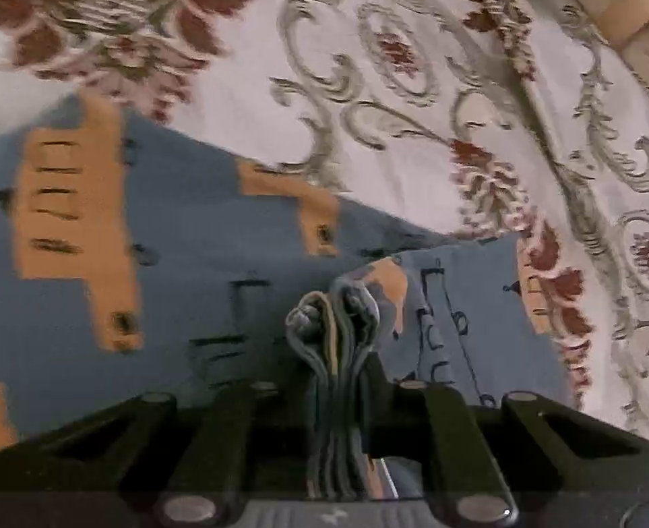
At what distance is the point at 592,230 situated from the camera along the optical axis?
1.235 feet

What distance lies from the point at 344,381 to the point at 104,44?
0.183 meters

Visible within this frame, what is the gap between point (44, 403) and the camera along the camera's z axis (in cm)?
12.5

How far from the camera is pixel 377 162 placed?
262 millimetres

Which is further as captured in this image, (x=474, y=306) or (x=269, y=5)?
(x=269, y=5)

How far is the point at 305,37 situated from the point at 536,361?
0.754ft

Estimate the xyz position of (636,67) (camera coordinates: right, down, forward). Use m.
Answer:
(0.410, -0.254, 0.526)

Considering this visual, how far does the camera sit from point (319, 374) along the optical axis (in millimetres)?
129

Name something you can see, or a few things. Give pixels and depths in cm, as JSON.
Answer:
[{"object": "pants", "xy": [76, 260], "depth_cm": 15.1}]

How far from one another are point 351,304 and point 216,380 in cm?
5.7

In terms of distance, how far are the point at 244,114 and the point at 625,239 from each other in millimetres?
338

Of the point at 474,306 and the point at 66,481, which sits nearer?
the point at 66,481

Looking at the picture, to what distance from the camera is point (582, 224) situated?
380 millimetres

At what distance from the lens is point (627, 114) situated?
38.6cm

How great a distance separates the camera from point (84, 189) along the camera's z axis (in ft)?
0.529

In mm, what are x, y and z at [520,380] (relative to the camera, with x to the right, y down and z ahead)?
(100, 61, 239)

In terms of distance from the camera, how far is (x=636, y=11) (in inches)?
18.92
